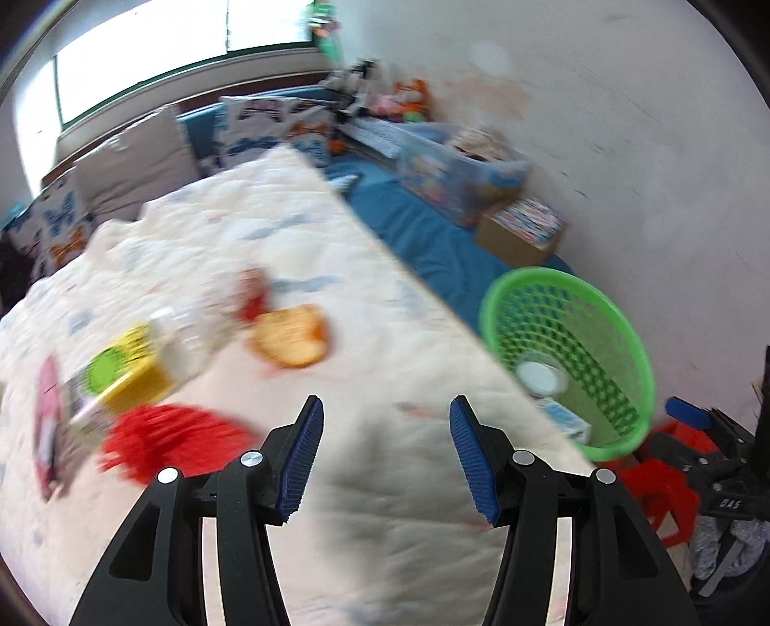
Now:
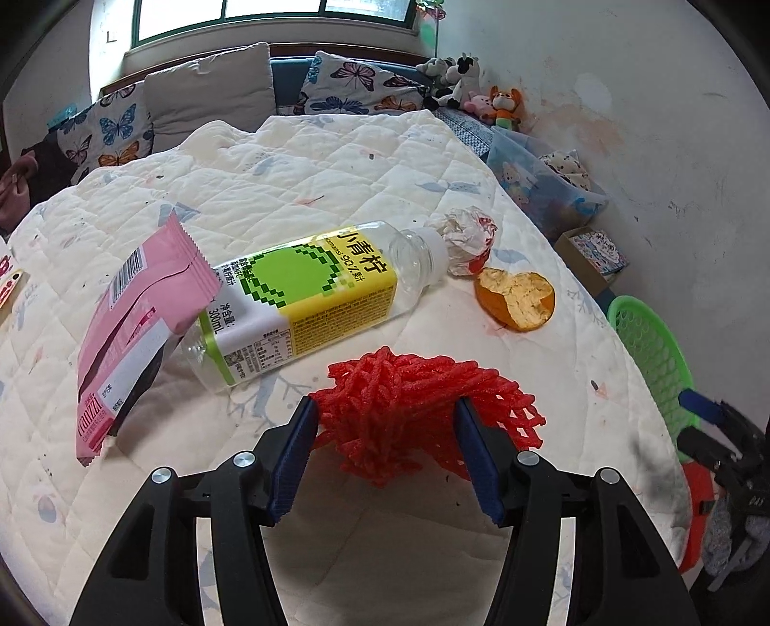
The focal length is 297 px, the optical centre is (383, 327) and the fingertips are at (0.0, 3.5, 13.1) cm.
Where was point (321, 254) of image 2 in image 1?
[113, 355]
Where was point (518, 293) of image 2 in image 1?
[287, 332]
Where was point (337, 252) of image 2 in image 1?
[125, 349]
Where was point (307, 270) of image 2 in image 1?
[106, 368]
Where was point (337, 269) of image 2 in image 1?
[118, 364]
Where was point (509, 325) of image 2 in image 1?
[288, 364]
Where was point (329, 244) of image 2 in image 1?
[121, 343]
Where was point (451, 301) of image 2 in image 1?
[237, 353]
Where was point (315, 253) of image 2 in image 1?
[111, 354]
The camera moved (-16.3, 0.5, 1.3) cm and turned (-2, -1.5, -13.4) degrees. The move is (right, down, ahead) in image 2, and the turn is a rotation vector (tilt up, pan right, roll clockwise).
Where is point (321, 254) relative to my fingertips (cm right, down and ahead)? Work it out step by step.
Match in image 1: (113, 355)
Lens distortion: too large to triangulate
Estimated depth ≈ 14.7 cm
Right of the camera ≈ -3.2 cm
Down from the camera ≈ -3.7 cm
From the fingertips = (right, down, depth) − fingertips = (-3.2, -3.7, 14.7) − (0.0, 3.5, 13.1) = (-3.2, -7.2, 1.6) cm
Would closing now pinch that exact spot? no
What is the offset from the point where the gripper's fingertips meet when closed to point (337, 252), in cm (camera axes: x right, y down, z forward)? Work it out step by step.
Match in image 1: (125, 349)
Lens distortion: too large to triangulate
Estimated depth ≈ 15.0 cm
Right of the camera ≈ -2.4 cm
Down from the camera ≈ -4.0 cm
From the fingertips = (right, down, depth) − fingertips = (-2.4, -4.0, 15.0) − (0.0, 3.5, 13.1) = (-2.4, -7.5, 1.9) cm
Would closing now pinch that exact spot? no
